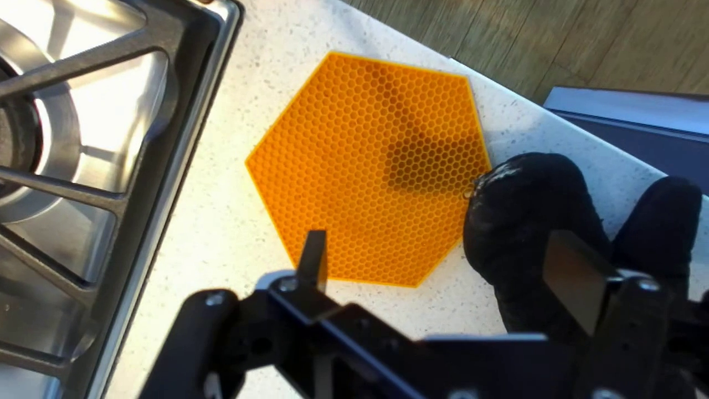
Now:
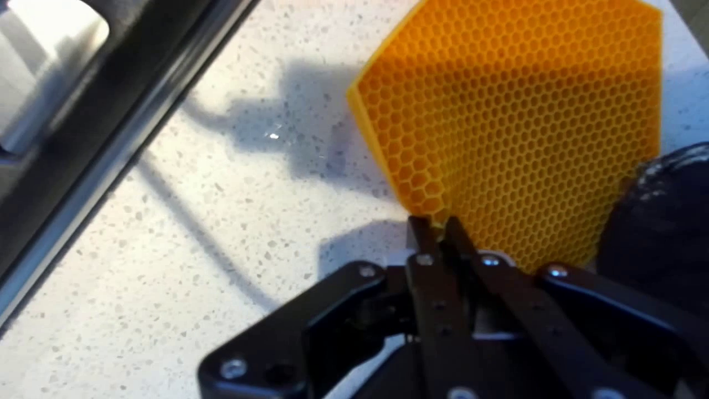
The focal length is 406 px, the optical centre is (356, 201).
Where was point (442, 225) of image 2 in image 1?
moved
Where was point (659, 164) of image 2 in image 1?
[482, 181]
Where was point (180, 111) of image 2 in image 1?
[170, 226]
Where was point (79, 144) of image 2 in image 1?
[119, 269]
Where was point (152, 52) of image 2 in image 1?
[140, 217]
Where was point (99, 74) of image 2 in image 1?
[117, 237]
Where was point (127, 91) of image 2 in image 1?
[134, 238]
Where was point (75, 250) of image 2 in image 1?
[139, 314]
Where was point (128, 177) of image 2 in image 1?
[154, 269]
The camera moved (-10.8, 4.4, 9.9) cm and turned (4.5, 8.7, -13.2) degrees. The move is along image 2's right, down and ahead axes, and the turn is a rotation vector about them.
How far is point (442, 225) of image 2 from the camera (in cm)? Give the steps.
In image 1: it moved, so can't triangulate
Estimated depth ~ 16.3 cm
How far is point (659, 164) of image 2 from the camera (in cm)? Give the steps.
In image 1: (482, 181)
Lens distortion: small
With the camera's turn undone = (482, 181) rotated by (-4.5, -8.7, 13.2) degrees = (415, 234)
Shift in x = 415 - 659 = -244 px
Pixels from centre = 415 - 356 = 59 px
Depth = (focal length * move right - pixels from centre * move ahead) / shift = (406 * (-10.8) - 59 * 9.9) / (-244) = (-4384.8 - 584.1) / (-244) = -4968.9 / (-244) = 20.4 cm
